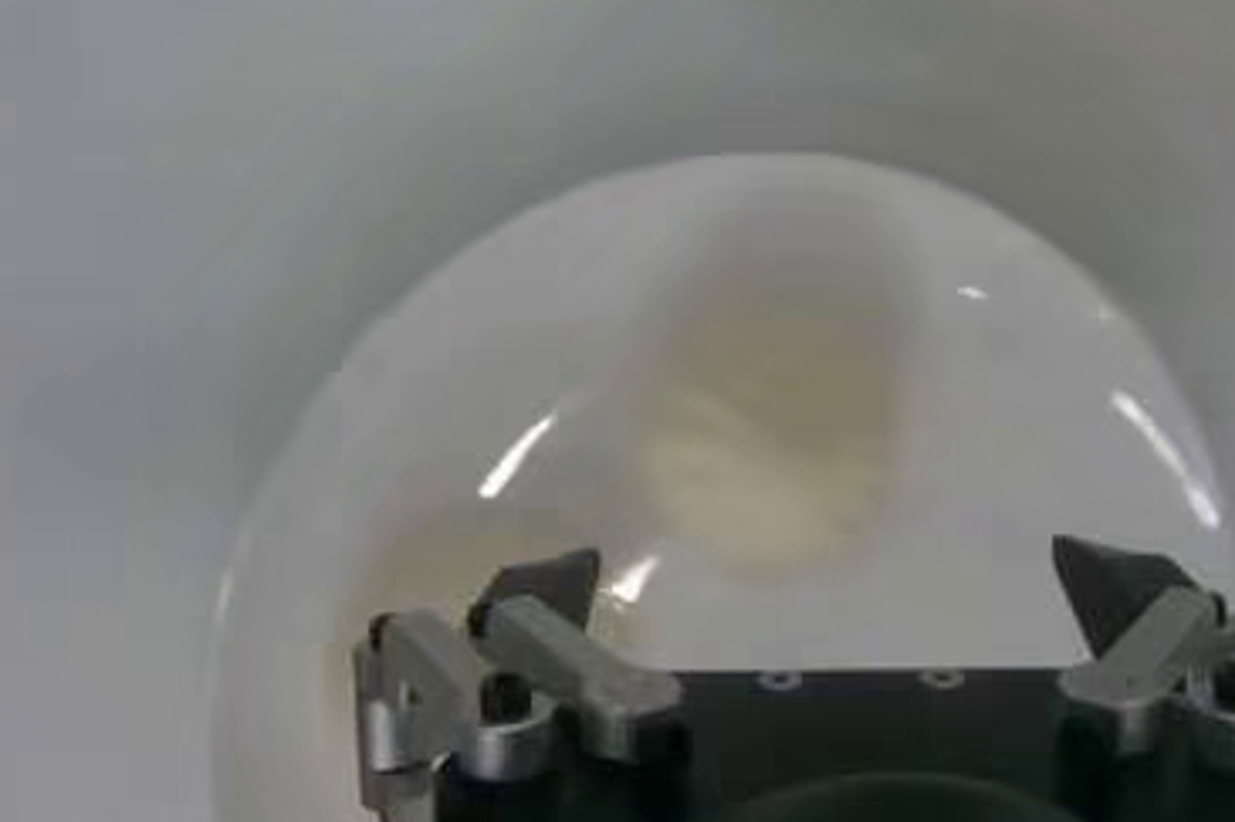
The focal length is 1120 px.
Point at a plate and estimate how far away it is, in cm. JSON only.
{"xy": [438, 414], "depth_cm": 30.9}
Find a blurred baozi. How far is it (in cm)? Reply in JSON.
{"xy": [769, 444], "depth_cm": 34.2}
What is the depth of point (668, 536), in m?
0.336
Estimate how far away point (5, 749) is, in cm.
29.6
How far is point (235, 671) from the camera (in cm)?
29.4
